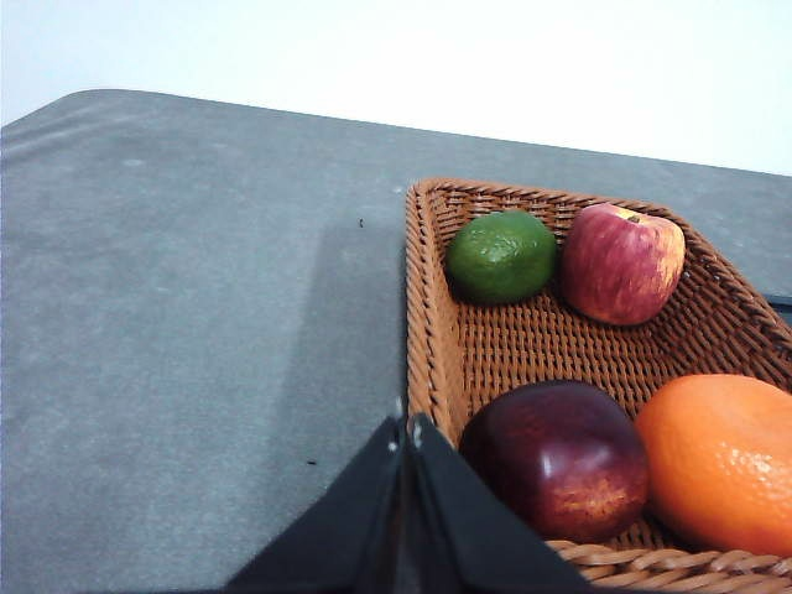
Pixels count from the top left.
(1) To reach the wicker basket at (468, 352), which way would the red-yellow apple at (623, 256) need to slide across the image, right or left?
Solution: left
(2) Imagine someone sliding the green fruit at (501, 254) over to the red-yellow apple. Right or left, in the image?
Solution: right
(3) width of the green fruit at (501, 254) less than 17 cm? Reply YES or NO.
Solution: YES
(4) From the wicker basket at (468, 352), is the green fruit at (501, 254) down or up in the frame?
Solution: up
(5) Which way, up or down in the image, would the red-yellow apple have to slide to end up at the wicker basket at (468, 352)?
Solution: down
